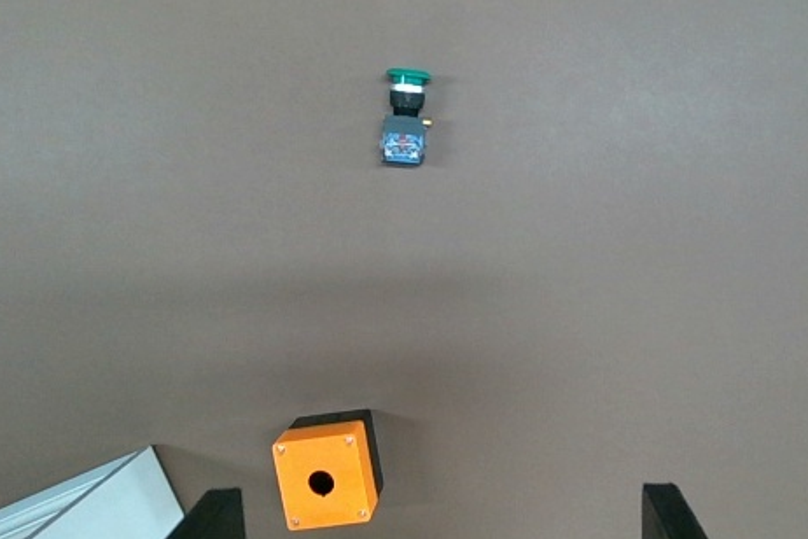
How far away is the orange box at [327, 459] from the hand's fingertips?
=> 0.434 meters.
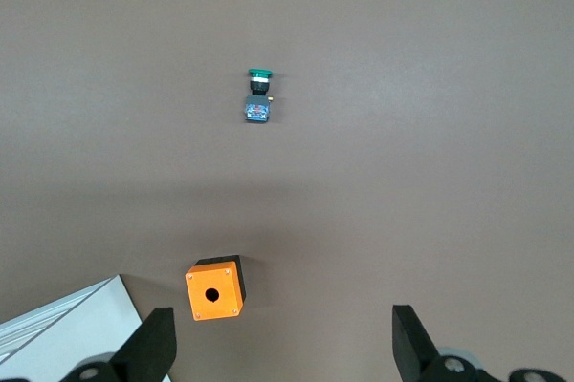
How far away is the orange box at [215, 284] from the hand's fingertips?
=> 0.435 meters.
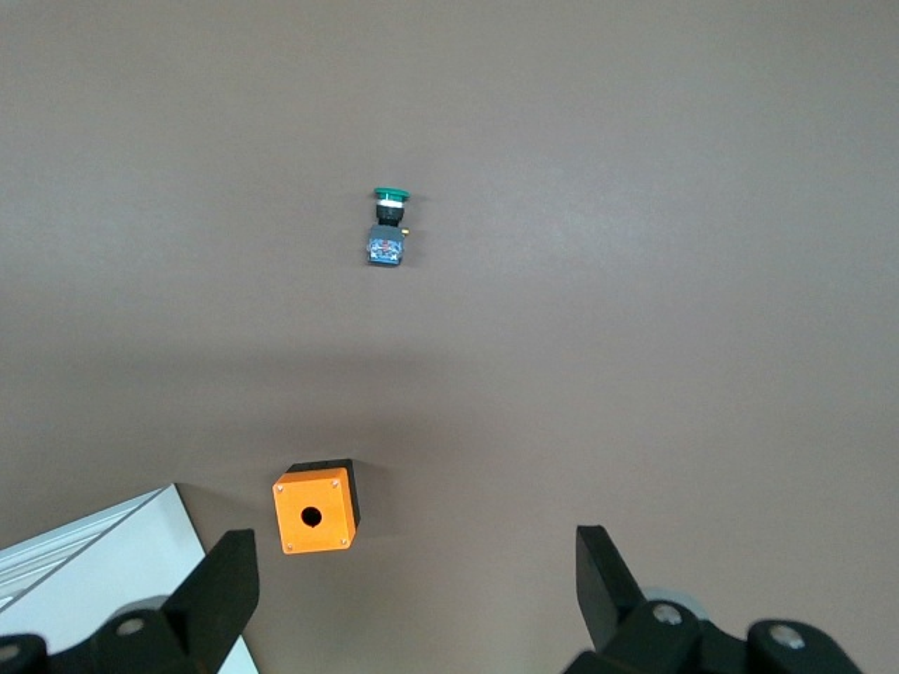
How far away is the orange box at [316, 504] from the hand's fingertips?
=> 0.439 meters.
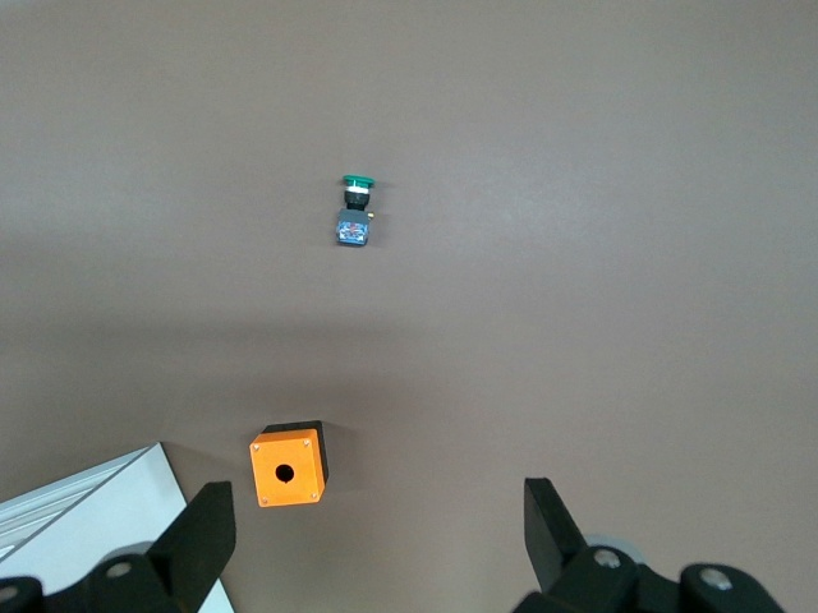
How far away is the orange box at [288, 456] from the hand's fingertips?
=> 0.440 meters.
